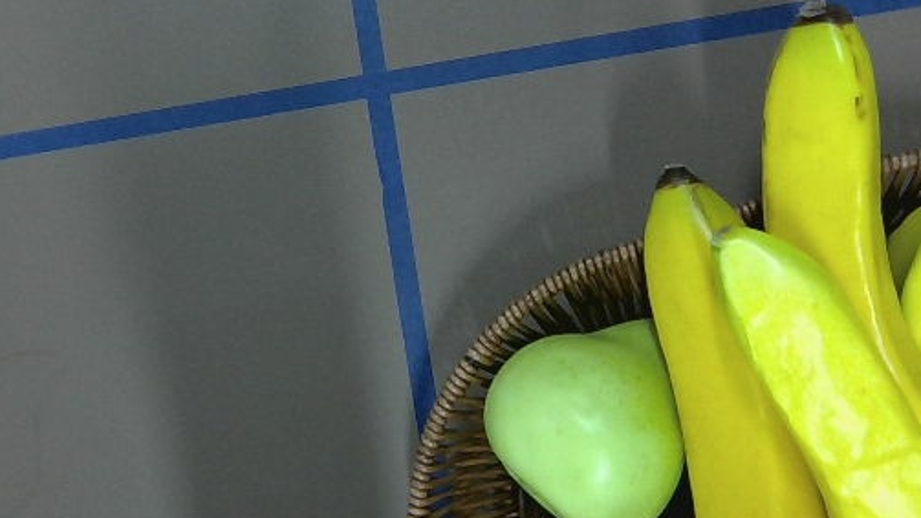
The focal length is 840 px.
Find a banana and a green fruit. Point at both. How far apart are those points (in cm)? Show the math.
Banana: at (821, 145), depth ≈ 26.4 cm
Green fruit: at (579, 407), depth ≈ 27.9 cm
Difference in the image plane ≈ 11.3 cm
Depth difference = 27.9 - 26.4 = 1.5 cm
Distance = sqrt(difference in the image plane^2 + depth difference^2) = sqrt(11.3^2 + 1.5^2) = 11.4 cm
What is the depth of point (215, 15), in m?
0.362
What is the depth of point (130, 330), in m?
0.365
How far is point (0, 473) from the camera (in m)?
0.368
